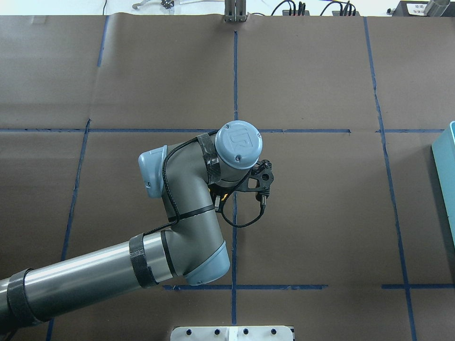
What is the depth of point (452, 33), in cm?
102.6
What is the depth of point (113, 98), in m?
0.930
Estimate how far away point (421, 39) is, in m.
1.020
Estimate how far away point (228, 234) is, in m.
0.796
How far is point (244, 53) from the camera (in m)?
0.988
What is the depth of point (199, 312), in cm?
73.7
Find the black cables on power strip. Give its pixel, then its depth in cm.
(350, 10), 113.2 cm
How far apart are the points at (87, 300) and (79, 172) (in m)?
0.467
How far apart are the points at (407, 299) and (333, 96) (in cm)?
54.7
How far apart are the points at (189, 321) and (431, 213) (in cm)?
63.3
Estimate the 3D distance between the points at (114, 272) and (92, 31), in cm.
83.8
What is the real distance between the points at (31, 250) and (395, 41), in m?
1.156
